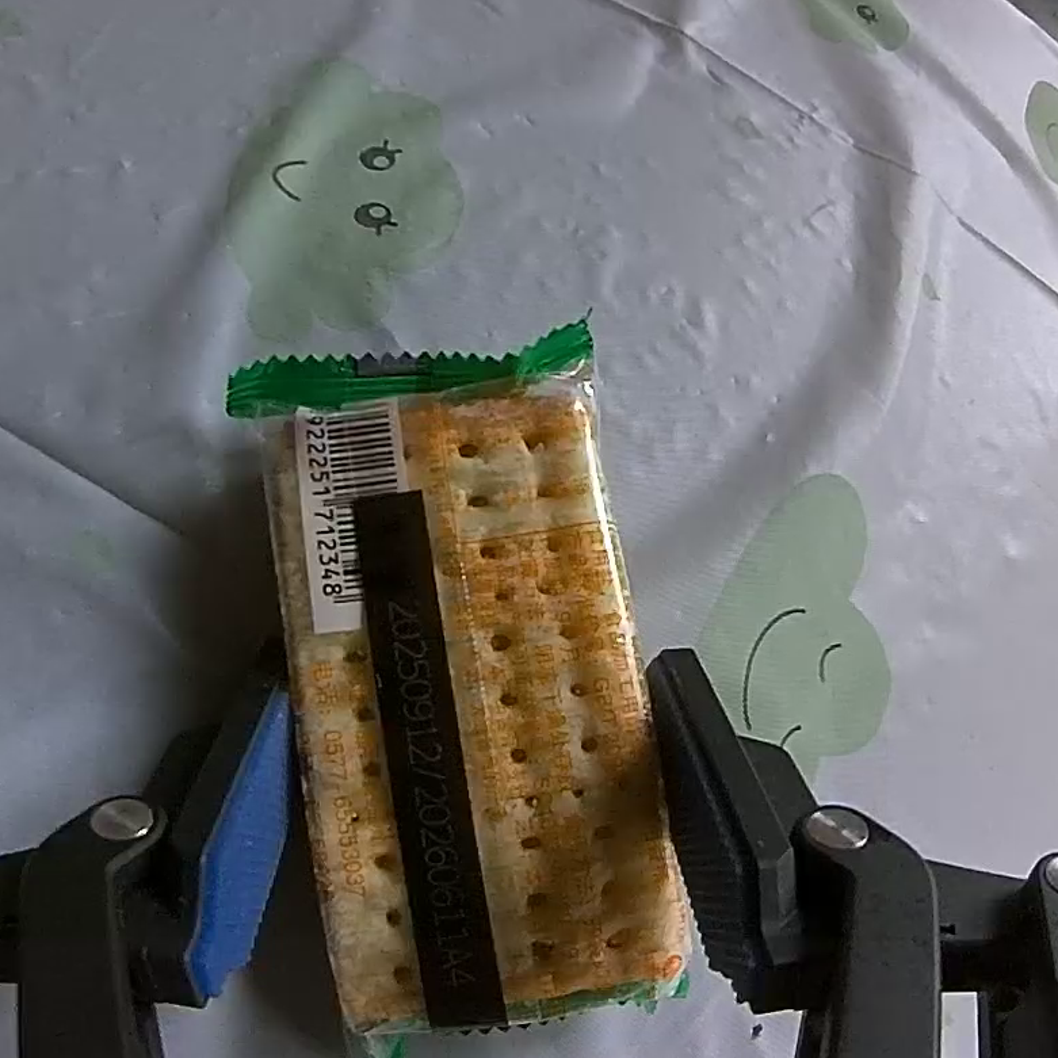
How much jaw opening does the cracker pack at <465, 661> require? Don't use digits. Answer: five centimetres
